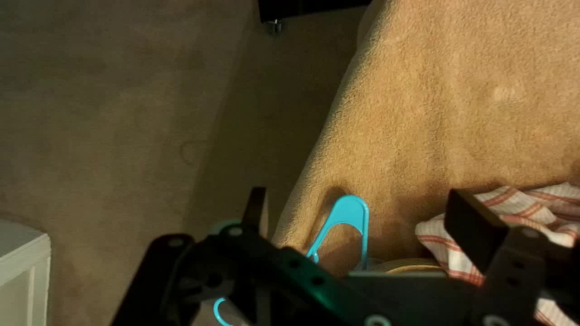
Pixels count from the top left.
**distance camera pixel 273,82
Report lengths in cm.**
119.4

**For the log: distance between pixel 471,211 and pixel 319,142? Report lengths in cm.**
32.3

**Tell me if pixel 11,225 is beyond 200 cm from the camera.**
no

**How far away does pixel 471,211 sit from the point where this was shot? Report lengths in cm.**
13.6

**Find which of pixel 132,222 and pixel 319,142 lies farther from the camera.**
pixel 132,222

**How far does pixel 426,238 lie from the point of view of this shot? Report lengths in cm.**
39.8

**Along the viewing direction, how far away is pixel 199,293? Report lengths in cm.**
11.3

**Please compute the straight-line distance between pixel 426,238 and pixel 273,82. Report lengths in cm.**
91.3

